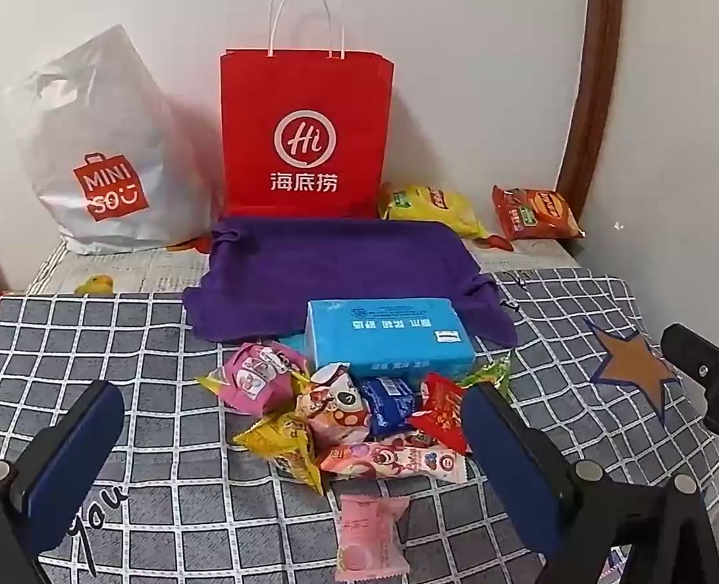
The additional distance from the camera to pixel <481, 109>, beyond pixel <360, 37>, is 12 centimetres.
Pixel <360, 37> lies at a distance from pixel <415, 518> of about 64 centimetres.
Seen from the camera, of pixel <425, 480> and pixel <536, 232> the further one is pixel <536, 232>.
Pixel <80, 492> sits 7 centimetres from the camera.
